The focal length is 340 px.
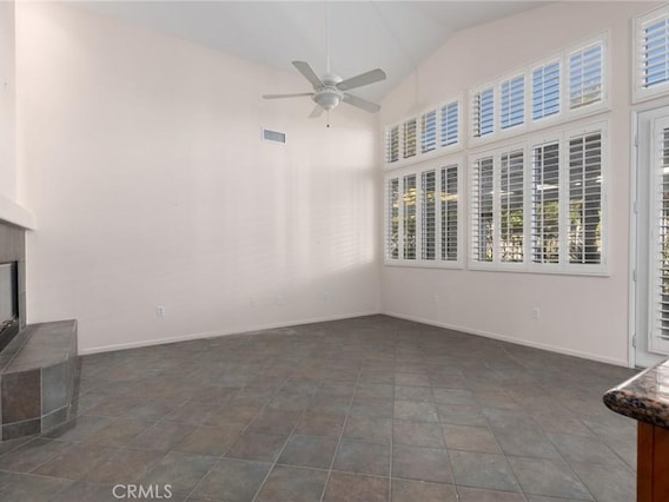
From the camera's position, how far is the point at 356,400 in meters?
2.81

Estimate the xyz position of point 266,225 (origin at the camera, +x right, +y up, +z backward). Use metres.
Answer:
(-1.04, 0.39, -5.29)

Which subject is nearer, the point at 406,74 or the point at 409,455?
the point at 409,455

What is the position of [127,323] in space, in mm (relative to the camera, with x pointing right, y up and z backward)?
(-2567, -899, -4258)

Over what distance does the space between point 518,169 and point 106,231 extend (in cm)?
519

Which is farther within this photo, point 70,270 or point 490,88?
point 490,88

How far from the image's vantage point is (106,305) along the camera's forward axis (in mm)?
4141

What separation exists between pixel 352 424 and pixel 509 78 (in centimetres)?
456

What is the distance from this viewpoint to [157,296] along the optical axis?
4.44 metres

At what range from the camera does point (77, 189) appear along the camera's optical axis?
4.01 metres

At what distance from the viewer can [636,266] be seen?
346 cm

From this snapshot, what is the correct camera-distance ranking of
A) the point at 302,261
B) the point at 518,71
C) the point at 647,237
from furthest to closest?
the point at 302,261, the point at 518,71, the point at 647,237

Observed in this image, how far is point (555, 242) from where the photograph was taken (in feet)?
13.2

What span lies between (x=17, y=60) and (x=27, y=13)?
0.55 m

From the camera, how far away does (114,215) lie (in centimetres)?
420

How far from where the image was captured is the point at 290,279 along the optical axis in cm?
552

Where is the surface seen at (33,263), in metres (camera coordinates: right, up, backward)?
(-3.34, -0.14, -3.81)

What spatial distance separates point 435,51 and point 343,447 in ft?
18.2

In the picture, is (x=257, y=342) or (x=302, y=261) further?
(x=302, y=261)

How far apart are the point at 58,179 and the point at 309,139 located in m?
3.42

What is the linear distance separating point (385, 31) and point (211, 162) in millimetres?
3023

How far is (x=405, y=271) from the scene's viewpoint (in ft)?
19.5

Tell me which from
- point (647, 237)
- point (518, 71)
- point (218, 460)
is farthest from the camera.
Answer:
point (518, 71)
